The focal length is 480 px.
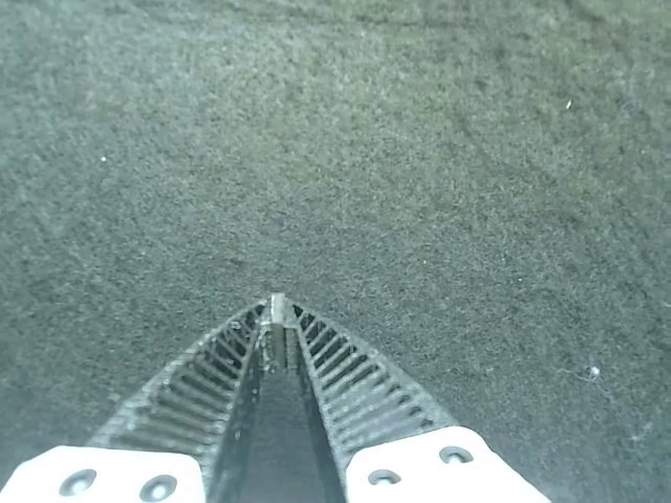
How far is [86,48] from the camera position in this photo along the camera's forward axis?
0.187m

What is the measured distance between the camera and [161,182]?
0.178 metres

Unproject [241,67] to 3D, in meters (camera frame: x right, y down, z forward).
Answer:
(-0.033, -0.070, 0.191)

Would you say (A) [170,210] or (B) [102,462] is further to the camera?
(A) [170,210]

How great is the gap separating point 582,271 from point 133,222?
0.562 feet

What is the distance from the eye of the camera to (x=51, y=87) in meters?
0.183

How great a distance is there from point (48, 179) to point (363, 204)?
0.117 meters

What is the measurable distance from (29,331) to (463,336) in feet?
0.504

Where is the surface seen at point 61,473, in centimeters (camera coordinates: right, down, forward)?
(-3.9, 3.4, 7.2)

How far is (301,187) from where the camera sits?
0.184 meters

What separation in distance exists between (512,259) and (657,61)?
0.371ft

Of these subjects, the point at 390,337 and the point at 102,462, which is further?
the point at 390,337

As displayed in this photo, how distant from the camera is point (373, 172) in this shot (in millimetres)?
189

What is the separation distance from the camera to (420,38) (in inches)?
7.97

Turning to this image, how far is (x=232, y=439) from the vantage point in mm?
92

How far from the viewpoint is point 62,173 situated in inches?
6.93

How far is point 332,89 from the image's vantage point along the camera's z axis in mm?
194

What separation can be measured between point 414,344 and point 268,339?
0.233 ft

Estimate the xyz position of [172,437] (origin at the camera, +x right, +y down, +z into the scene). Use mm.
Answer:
(-26, 34, 83)

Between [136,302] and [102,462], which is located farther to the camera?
[136,302]

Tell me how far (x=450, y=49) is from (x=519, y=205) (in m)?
0.072
